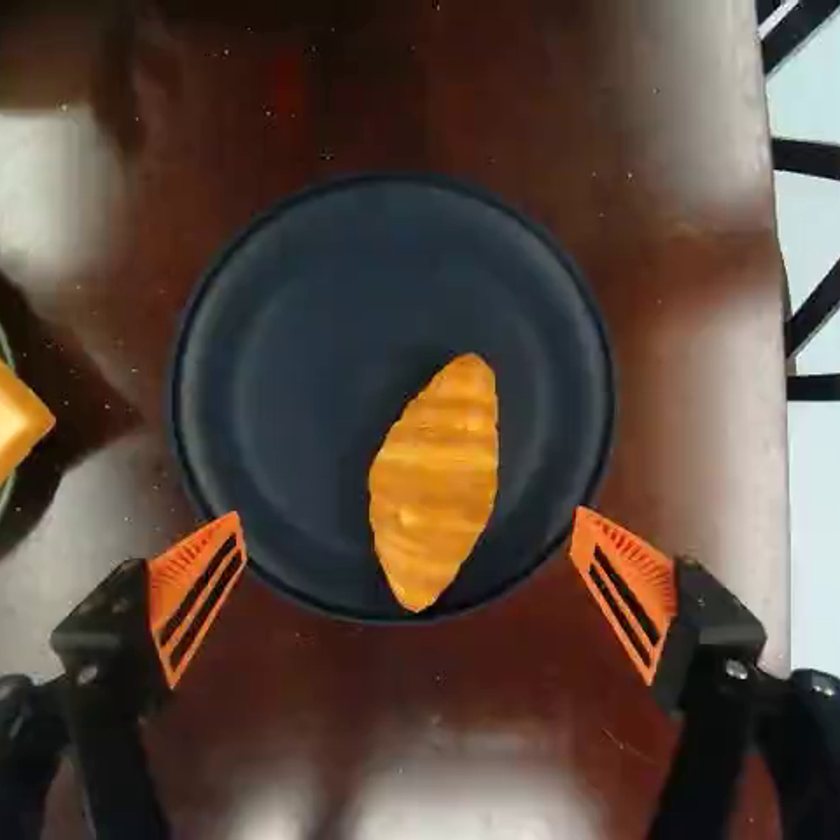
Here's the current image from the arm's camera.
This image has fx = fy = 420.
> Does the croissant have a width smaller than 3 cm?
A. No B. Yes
A
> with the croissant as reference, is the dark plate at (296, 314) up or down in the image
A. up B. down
A
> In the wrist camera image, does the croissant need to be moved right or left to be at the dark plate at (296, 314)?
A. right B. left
B
